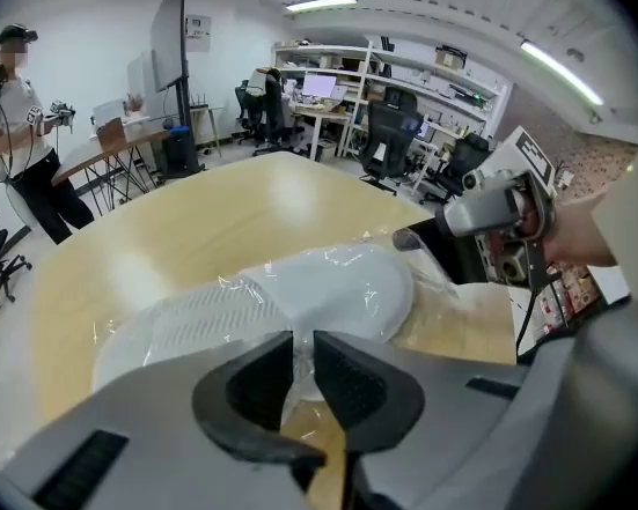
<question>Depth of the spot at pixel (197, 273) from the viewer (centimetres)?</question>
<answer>15.2 cm</answer>
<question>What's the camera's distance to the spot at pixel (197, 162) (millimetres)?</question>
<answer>1264 mm</answer>
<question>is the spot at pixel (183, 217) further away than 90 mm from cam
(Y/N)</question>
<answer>Y</answer>
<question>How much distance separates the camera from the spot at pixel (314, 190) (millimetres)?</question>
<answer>311 mm</answer>
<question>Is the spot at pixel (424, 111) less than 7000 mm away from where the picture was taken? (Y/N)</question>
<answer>Y</answer>
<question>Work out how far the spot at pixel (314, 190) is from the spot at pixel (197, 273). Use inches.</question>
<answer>9.5 in</answer>
